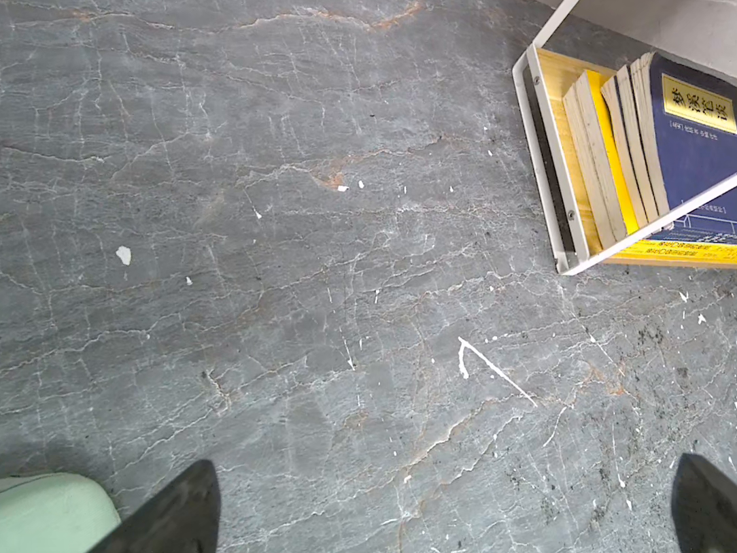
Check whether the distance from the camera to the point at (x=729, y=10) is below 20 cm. No.
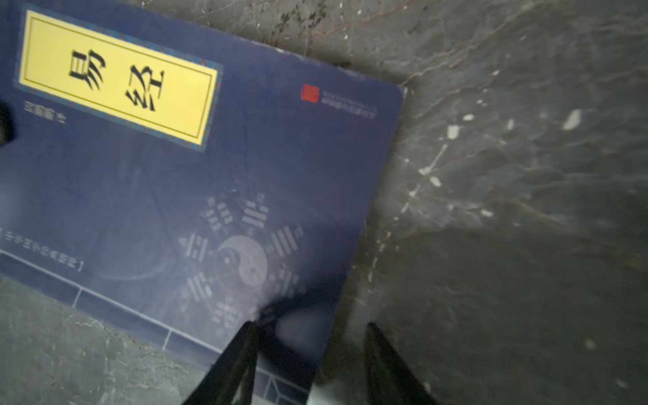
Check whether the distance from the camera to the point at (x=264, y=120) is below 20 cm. Yes.
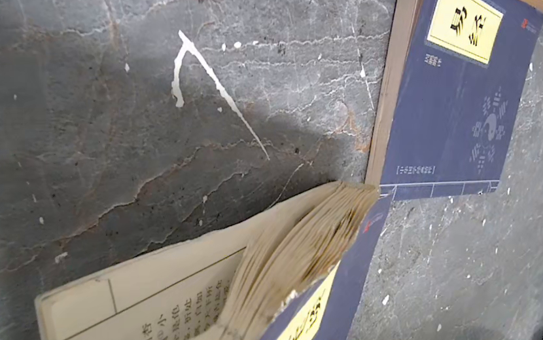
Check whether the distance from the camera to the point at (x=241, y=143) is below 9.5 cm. No.
